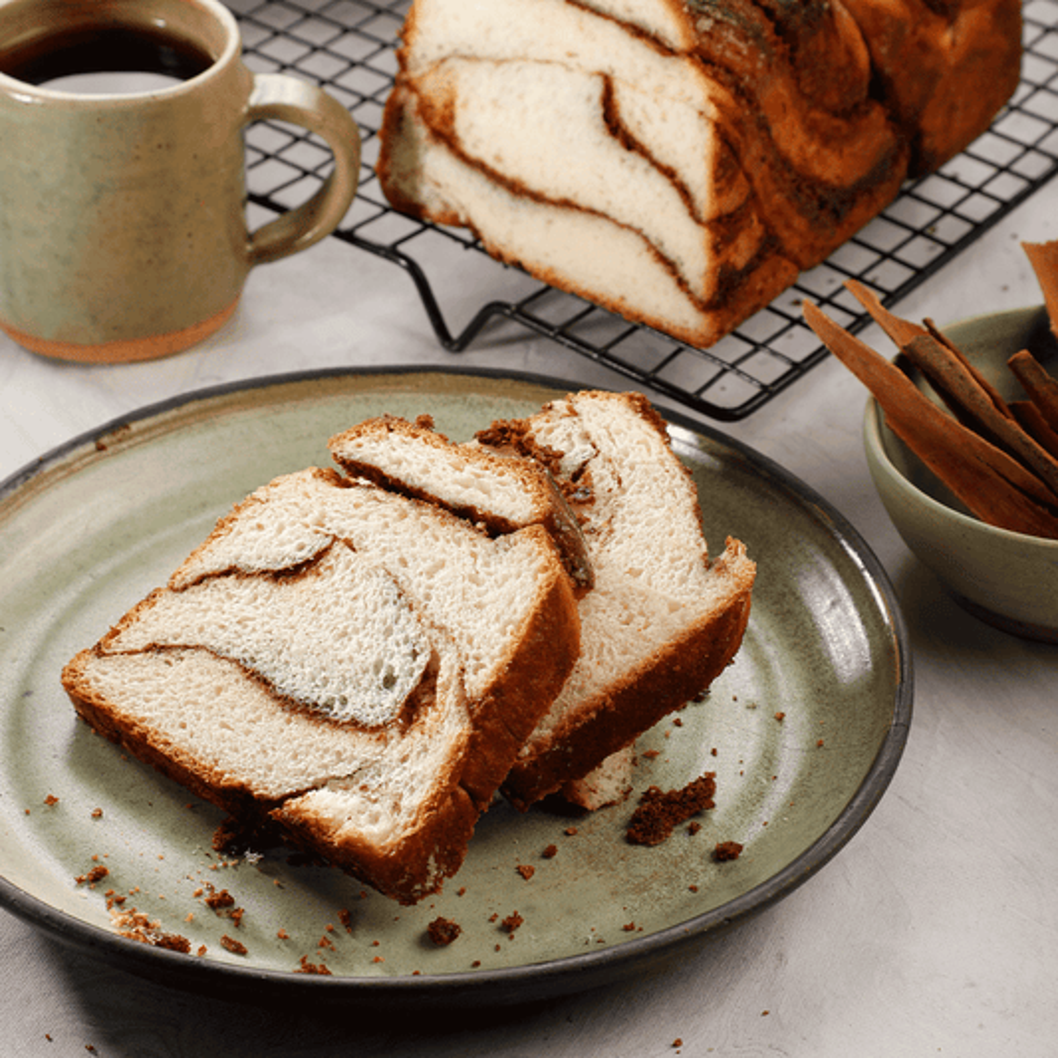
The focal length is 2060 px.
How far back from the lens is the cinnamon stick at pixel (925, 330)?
57.2 cm

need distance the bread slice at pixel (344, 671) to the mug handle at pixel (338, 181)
21.3 cm

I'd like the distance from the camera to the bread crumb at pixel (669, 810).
47.3 cm

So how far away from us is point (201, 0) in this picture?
60.6 cm

